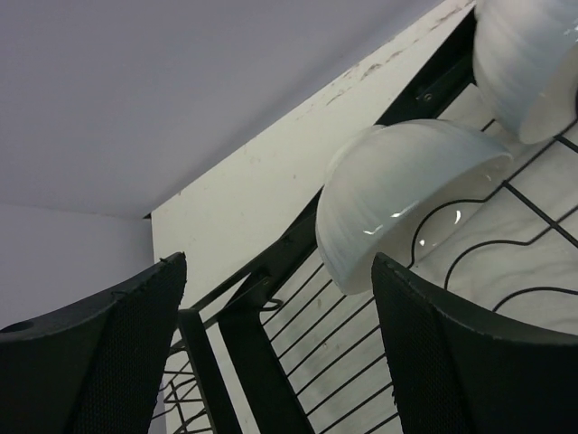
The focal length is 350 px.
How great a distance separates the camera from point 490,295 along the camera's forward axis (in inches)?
9.16

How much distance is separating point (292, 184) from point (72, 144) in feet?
0.841

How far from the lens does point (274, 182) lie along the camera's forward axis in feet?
1.288

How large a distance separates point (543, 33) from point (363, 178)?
0.299 ft

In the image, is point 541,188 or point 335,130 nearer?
point 541,188

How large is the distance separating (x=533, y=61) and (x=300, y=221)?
0.578ft

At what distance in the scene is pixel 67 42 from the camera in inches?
10.82

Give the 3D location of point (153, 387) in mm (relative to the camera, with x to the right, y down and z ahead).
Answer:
(-43, 51, 107)

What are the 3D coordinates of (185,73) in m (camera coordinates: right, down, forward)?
(-0.102, -0.136, 0.326)

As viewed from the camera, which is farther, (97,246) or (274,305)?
(97,246)

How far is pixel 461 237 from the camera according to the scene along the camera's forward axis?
24.9 cm

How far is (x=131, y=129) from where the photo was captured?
0.389 meters

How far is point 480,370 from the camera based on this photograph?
0.063 metres

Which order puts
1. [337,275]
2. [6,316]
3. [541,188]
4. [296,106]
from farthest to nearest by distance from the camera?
[6,316], [296,106], [541,188], [337,275]

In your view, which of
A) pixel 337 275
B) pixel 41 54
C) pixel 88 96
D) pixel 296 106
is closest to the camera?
pixel 337 275

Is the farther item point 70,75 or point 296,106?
point 296,106

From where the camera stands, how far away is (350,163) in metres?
0.185

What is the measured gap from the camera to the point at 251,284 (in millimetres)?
320

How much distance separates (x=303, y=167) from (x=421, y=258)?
6.12 inches

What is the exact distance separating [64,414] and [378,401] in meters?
0.259

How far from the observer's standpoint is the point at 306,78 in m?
0.356

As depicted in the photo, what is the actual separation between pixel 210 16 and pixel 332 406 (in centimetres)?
33.9

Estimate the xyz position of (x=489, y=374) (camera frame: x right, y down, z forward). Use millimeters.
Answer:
(34, 27, 60)
